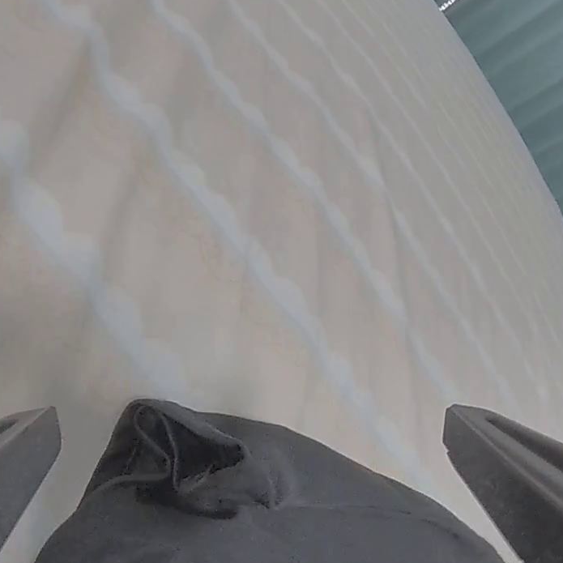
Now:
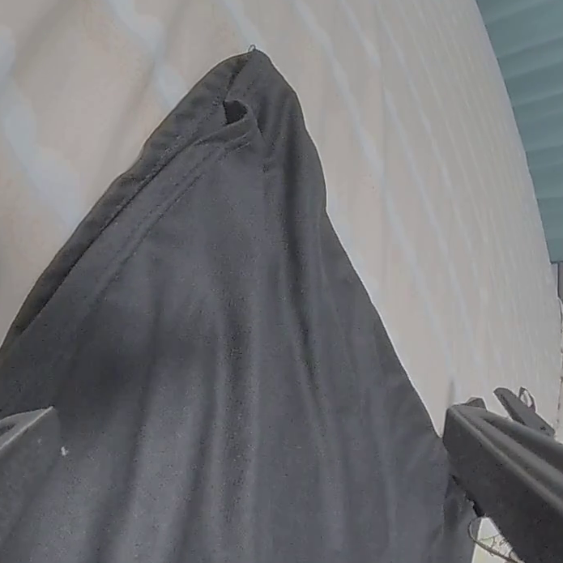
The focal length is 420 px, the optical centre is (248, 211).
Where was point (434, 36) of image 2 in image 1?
[441, 120]
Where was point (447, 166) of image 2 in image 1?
[479, 266]
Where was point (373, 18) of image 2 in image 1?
[368, 128]
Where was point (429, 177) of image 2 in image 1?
[460, 290]
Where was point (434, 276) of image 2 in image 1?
[481, 402]
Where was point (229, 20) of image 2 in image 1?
[189, 199]
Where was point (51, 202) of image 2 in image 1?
out of view
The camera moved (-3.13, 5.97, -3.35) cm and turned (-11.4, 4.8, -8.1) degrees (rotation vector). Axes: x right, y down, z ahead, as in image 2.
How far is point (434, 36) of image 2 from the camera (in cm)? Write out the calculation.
Match in image 1: (441, 120)
Lens distortion: too large to triangulate
Estimated depth: about 54.9 cm
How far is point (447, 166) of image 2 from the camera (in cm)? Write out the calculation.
Match in image 1: (479, 266)
Lens distortion: too large to triangulate
Estimated depth: about 47.7 cm
